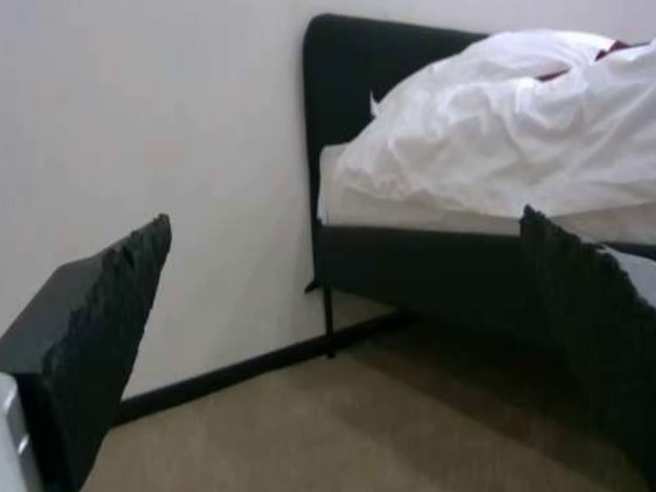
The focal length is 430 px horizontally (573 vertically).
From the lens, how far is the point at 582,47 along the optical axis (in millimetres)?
1136

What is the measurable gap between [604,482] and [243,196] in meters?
0.936

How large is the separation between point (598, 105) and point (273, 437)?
759 millimetres

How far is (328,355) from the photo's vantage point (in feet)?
4.366

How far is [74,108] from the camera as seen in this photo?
3.179ft

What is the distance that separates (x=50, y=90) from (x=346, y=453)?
0.878 meters

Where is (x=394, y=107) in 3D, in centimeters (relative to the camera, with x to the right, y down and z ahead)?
(16.4, -25.9, 107.1)

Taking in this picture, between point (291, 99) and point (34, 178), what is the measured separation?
0.686 meters

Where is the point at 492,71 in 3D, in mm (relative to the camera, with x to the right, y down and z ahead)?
(397, -317, 1042)

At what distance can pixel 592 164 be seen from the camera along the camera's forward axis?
616mm

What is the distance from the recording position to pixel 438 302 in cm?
93.1

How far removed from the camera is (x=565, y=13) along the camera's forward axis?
2.050 meters

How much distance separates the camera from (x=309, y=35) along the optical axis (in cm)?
127.9

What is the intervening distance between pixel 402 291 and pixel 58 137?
2.737 feet

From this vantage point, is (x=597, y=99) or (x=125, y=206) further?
(x=125, y=206)

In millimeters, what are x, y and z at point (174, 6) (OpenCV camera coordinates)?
(-395, -462, 1082)

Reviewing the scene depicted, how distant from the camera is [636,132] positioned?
57.0 cm

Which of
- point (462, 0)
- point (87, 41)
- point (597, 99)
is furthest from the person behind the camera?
point (462, 0)

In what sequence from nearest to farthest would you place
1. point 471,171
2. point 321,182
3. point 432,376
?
point 471,171, point 432,376, point 321,182

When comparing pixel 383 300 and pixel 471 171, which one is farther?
pixel 383 300

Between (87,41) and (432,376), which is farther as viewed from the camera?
(432,376)

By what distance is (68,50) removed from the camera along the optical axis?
0.958 m

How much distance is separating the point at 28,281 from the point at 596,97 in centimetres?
110.8
